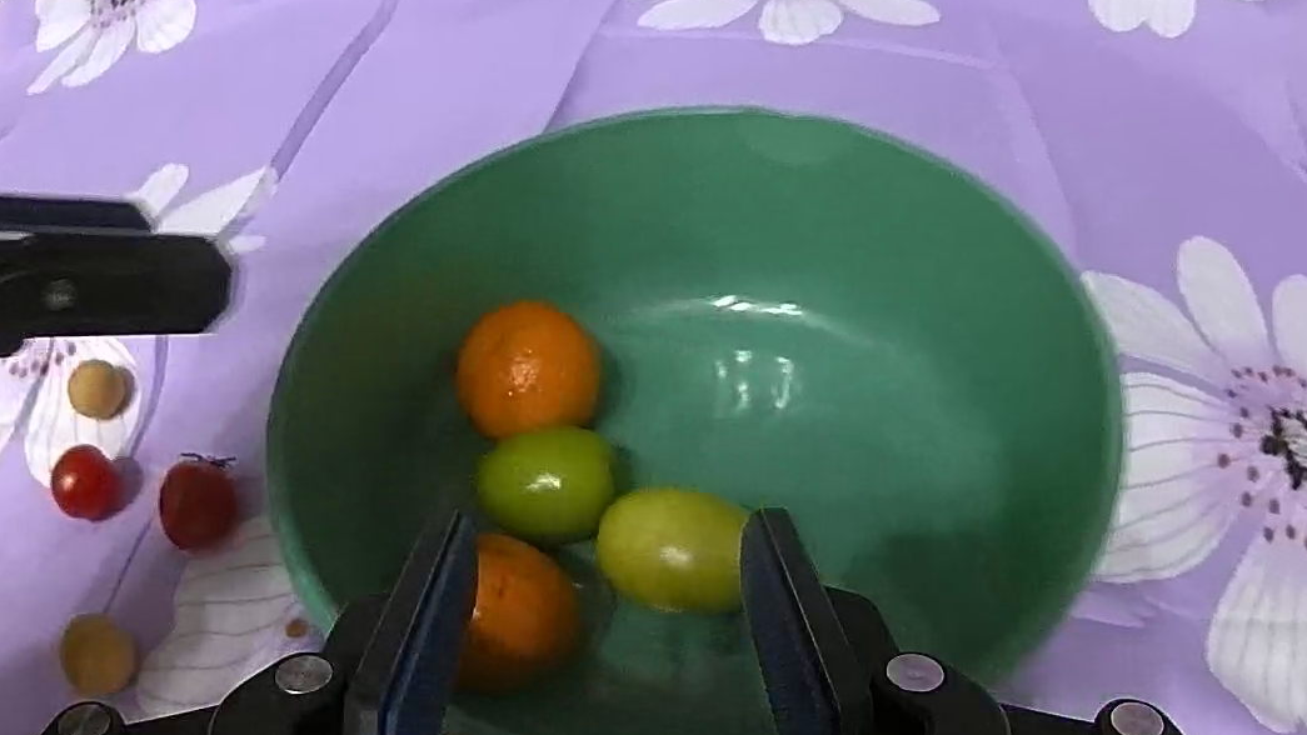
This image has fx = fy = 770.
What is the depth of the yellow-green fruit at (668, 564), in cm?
19.9
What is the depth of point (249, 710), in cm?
6.6
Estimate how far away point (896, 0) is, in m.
0.48
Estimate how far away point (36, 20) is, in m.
0.56
